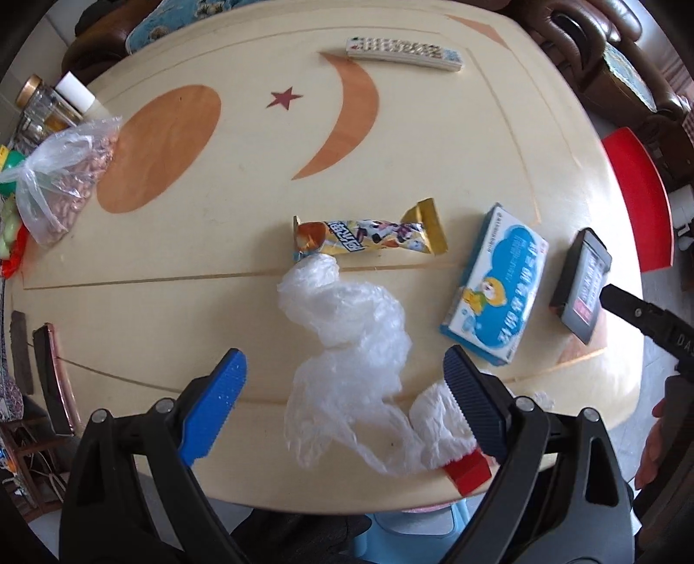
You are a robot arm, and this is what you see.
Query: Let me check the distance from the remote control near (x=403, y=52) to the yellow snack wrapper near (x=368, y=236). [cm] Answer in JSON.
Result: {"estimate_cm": 24.4}
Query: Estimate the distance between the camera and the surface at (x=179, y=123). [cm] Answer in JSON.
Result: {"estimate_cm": 23.0}
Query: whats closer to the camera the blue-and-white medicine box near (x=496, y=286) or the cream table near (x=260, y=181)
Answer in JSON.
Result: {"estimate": "blue-and-white medicine box"}
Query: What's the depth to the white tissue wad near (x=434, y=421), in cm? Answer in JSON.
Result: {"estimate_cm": 14.9}
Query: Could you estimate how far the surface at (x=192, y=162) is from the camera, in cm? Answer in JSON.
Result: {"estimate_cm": 21.9}
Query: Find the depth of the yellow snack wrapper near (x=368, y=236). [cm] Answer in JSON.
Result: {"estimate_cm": 17.1}
